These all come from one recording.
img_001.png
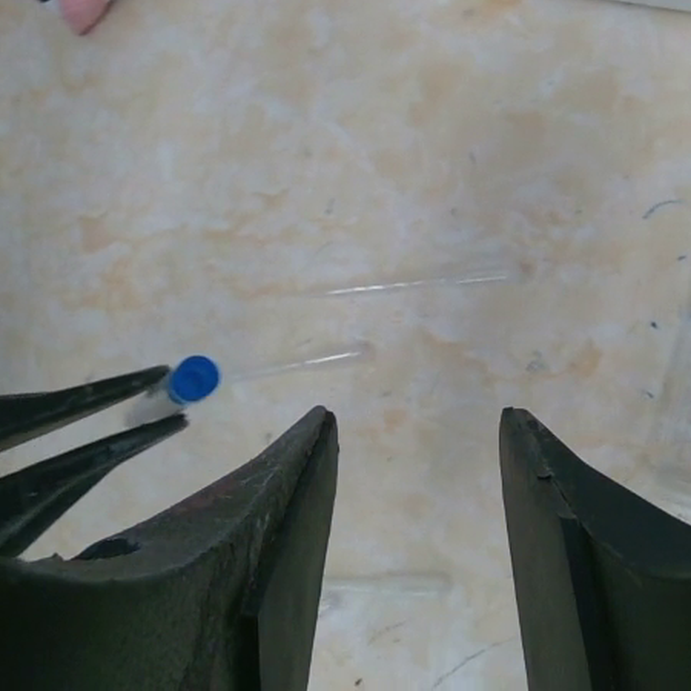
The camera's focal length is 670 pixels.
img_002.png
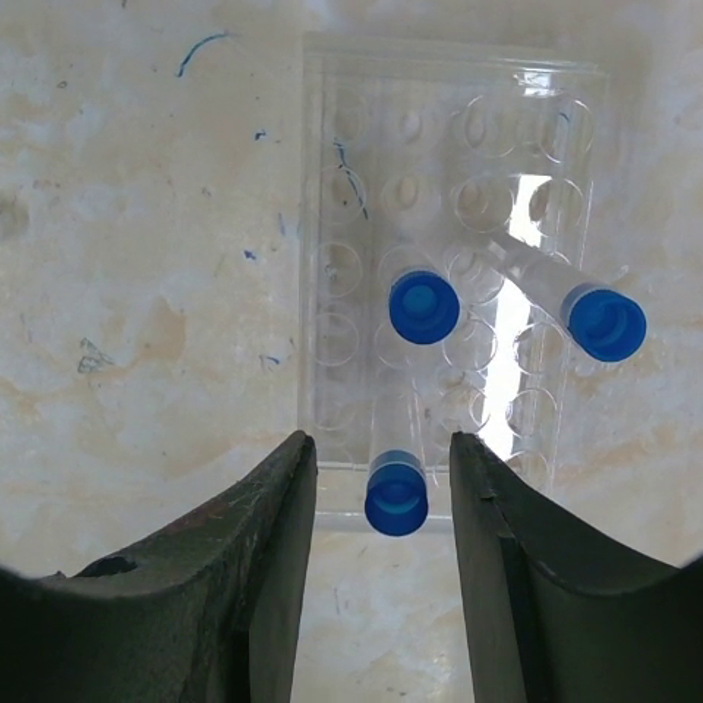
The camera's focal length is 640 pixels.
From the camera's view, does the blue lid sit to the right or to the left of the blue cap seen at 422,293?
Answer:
right
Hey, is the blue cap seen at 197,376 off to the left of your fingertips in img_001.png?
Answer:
yes
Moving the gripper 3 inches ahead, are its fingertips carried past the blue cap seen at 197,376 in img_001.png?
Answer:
yes
